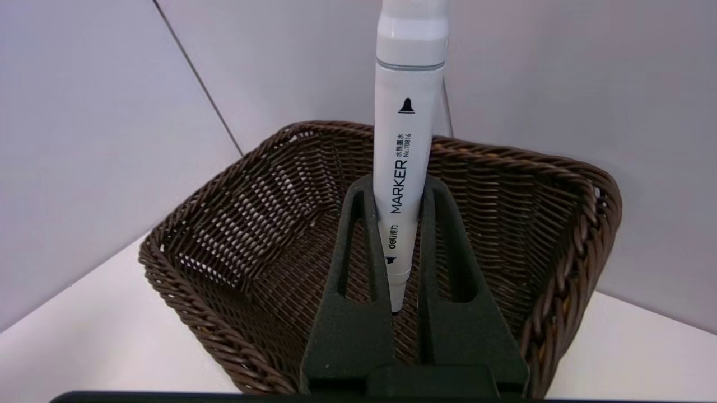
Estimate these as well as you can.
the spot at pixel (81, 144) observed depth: 43.8 cm
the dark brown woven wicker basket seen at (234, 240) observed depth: 33.9 cm
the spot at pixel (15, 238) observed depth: 41.6 cm
